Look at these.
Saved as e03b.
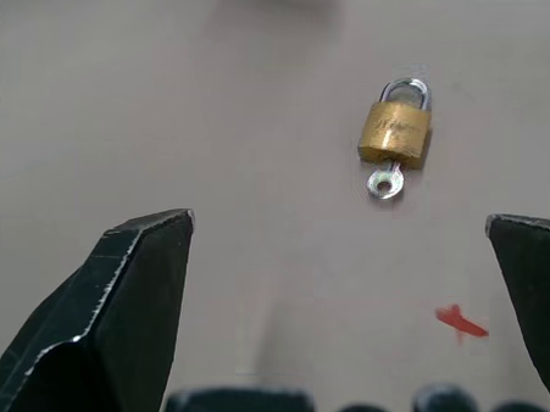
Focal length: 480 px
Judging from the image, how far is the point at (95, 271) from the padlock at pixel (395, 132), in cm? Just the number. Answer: 13.4
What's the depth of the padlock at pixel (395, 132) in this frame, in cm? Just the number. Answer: 17.6
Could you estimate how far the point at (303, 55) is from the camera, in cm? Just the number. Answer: 22.7
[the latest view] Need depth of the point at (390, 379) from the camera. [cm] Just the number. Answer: 14.4
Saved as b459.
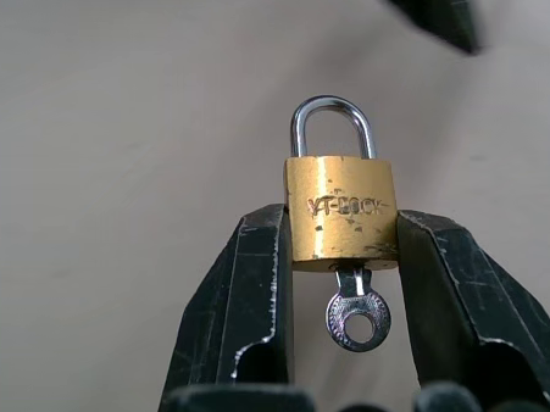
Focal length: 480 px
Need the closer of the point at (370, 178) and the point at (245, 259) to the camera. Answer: point at (245, 259)
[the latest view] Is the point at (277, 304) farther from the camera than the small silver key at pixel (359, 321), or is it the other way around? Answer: small silver key at pixel (359, 321)
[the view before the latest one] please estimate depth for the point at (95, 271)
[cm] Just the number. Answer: 6.9
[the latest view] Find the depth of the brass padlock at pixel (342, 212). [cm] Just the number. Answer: 10.0
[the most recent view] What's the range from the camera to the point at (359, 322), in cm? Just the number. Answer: 9.3
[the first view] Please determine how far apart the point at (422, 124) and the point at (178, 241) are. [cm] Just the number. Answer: 12.0
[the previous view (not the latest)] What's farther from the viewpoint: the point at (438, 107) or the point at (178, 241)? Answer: point at (438, 107)
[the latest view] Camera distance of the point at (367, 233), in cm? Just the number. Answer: 9.8
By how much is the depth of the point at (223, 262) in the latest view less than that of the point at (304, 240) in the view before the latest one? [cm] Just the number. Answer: 9.7
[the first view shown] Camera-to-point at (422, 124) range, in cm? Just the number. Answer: 18.0
